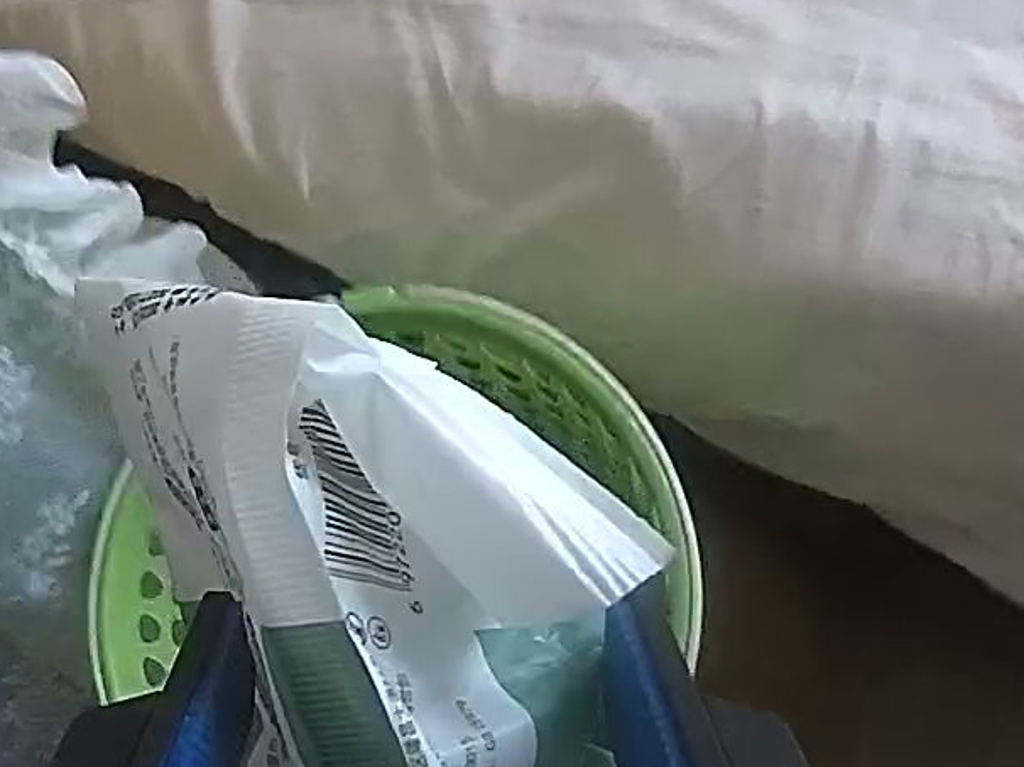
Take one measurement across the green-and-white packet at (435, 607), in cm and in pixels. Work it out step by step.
Physical size ≈ 4.7 cm
Edge pixels: (255, 647), (667, 557)
Apparent size = √((667 - 255)² + (647 - 557)²) = 422 px
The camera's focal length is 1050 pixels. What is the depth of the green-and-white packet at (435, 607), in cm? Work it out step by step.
Distance from the camera = focal length · physical size / apparent size = 1050 · 4.7 / 422 = 11.7 cm
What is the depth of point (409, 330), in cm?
46.2
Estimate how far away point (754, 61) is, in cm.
45.8
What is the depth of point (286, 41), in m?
0.56
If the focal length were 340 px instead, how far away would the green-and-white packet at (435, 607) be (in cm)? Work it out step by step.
Distance from the camera = focal length · physical size / apparent size = 340 · 4.7 / 422 = 3.8 cm
